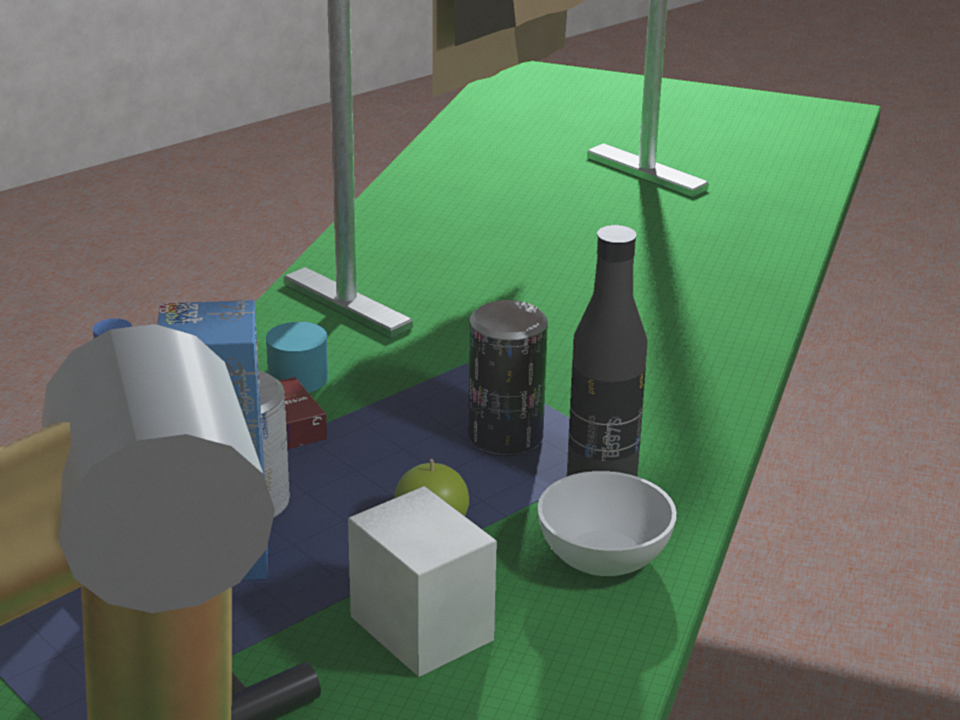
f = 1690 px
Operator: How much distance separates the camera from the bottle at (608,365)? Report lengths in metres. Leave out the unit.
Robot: 1.34
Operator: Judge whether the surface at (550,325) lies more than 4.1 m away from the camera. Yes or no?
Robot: No
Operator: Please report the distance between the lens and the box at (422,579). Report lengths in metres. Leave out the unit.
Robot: 1.17
